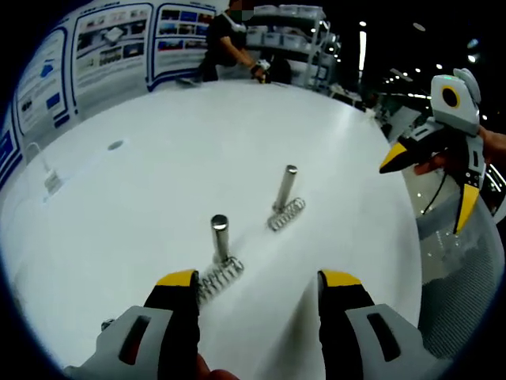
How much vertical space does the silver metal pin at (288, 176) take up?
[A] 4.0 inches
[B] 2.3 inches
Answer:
B
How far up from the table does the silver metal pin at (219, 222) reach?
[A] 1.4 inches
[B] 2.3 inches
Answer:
B
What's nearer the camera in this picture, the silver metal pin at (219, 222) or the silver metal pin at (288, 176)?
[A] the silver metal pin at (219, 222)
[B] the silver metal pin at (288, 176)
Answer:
A
